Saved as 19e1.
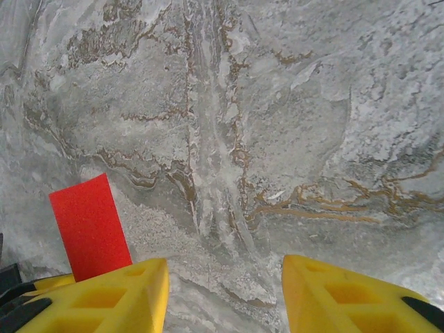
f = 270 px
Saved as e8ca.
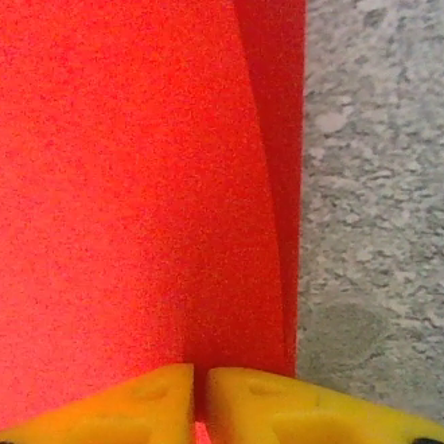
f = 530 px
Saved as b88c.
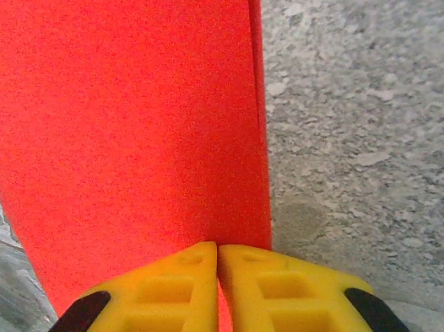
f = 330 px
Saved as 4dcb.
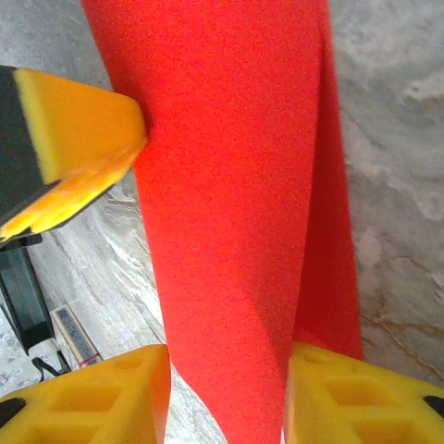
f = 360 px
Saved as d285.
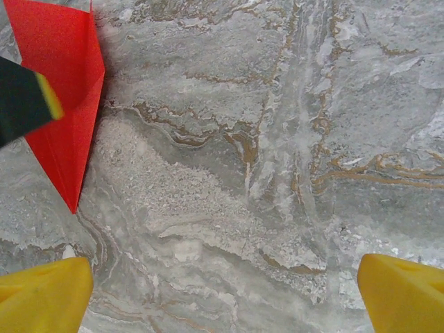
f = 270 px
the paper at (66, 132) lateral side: left
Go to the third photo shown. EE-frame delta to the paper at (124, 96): left: 3 cm, up: 5 cm and forward: 1 cm
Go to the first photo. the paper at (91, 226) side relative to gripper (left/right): left
